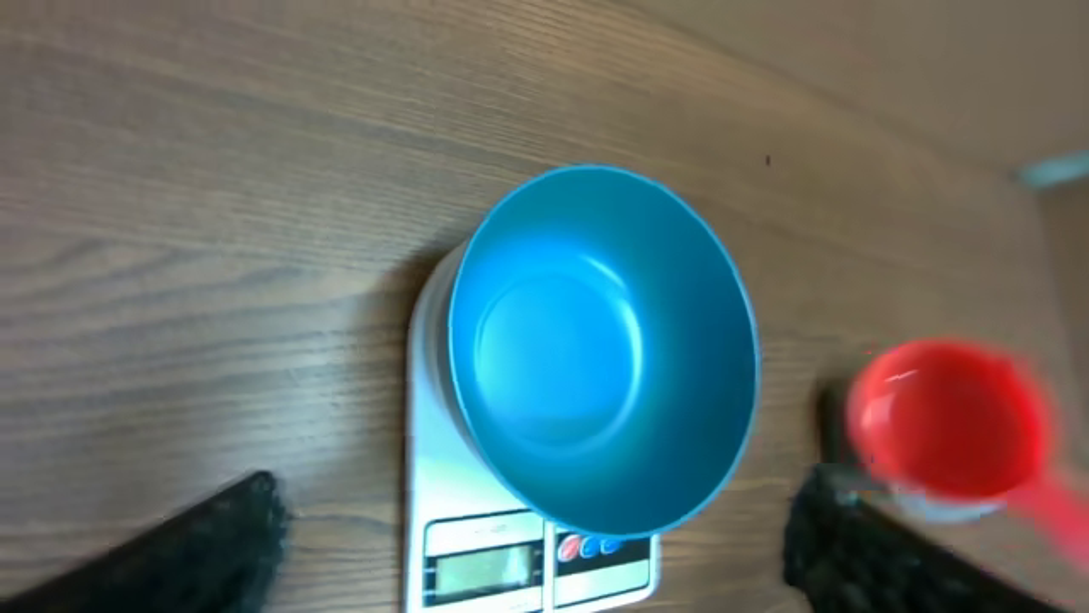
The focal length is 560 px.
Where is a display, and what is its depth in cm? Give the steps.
Position in the image: (497, 569)
Edges: (435, 579), (531, 565)
Apparent size = √((531 - 435)² + (579 - 565)²) = 97 px
Real size ≈ 5.1 cm
Depth = focal length × real size / apparent size = 560 × 5.1 / 97 = 29.4 cm
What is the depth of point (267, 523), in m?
0.088
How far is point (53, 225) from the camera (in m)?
0.238
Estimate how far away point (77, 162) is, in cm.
24.7
